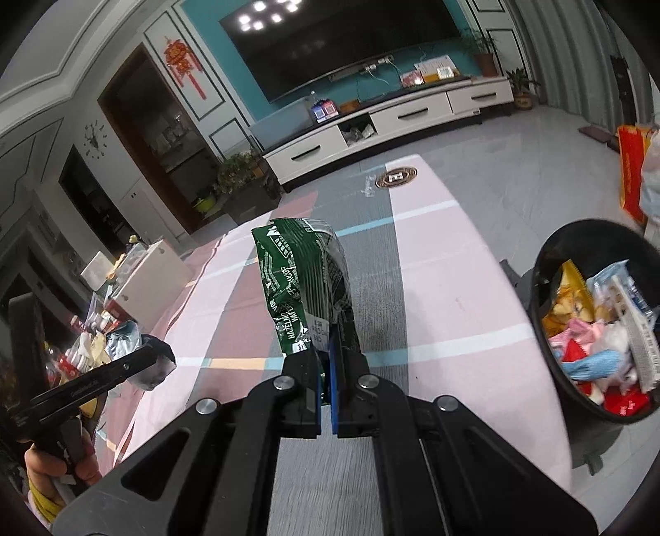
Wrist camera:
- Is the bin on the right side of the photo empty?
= No, it has colorful wrappers and other trash in it.
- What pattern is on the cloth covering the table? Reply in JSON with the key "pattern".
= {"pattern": "plaid"}
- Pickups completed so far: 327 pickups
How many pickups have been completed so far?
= 327 pickups
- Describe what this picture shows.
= A black gripper holds a crumpled green wrapper over a covered table in a living room, with a bin of trash to the right and a television on the far wall.
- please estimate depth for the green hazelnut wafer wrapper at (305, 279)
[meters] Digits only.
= 0.12
